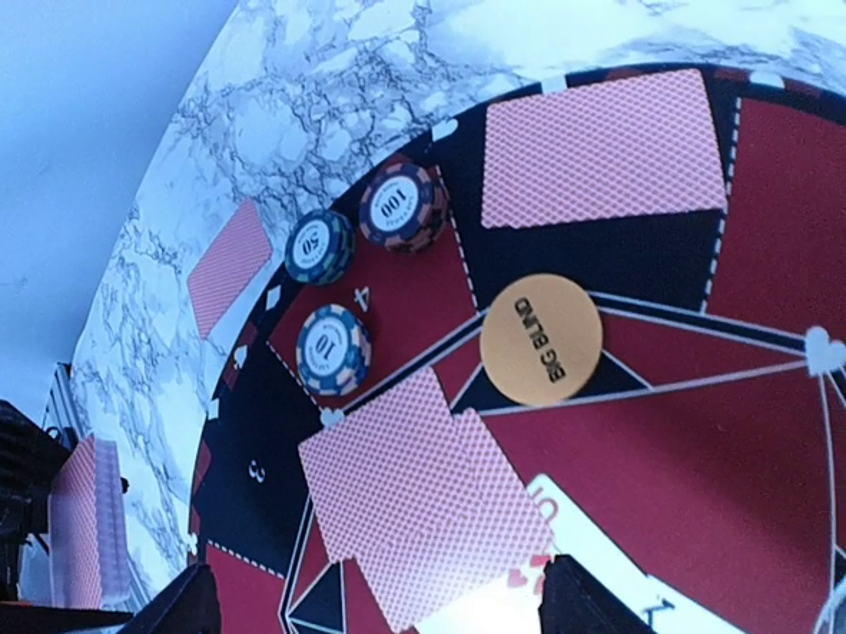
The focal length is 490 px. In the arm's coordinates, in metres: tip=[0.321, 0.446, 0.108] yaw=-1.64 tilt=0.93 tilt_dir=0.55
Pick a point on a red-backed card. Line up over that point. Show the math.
Red-backed card: at (390, 475)
Where the gripper would land: (538, 531)
Gap right in the picture ≈ -0.067 m
Gap up in the picture ≈ 0.023 m
Picture right, in the arm's axes = (cos(yaw), sin(yaw)) = (cos(-1.64), sin(-1.64)) = (-0.069, -0.998)
Picture up, in the arm's axes = (-sin(yaw), cos(yaw)) = (0.998, -0.069)
Move = gap right · picture right + gap up · picture up = -0.067 · (-0.069, -0.998) + 0.023 · (0.998, -0.069) = (0.028, 0.065) m
New position = tip + move = (0.321, 0.446) + (0.028, 0.065) = (0.349, 0.511) m
Distance to move = √(0.028² + 0.065²) = 0.071 m
Lined up before moving (within 0.02 m)? 0.071 ≥ 0.02, so no
